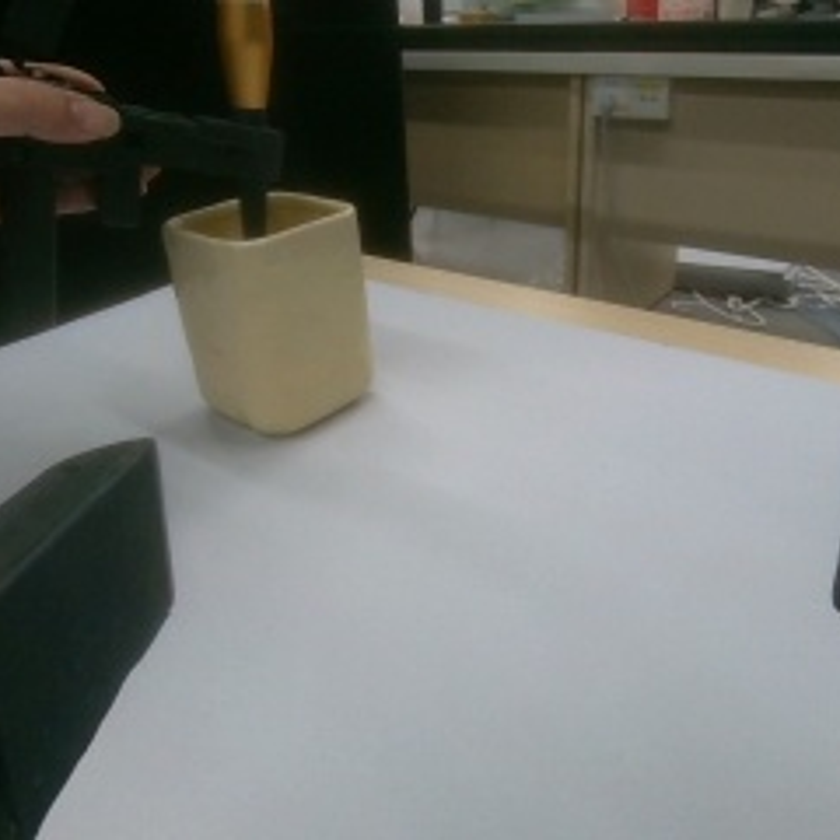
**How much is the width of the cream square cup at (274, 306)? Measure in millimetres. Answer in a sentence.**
The true width of the cream square cup at (274, 306) is 98 millimetres.

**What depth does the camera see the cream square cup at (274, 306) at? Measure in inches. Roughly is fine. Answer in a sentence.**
From where the picture was taken, the cream square cup at (274, 306) is about 15 inches away.

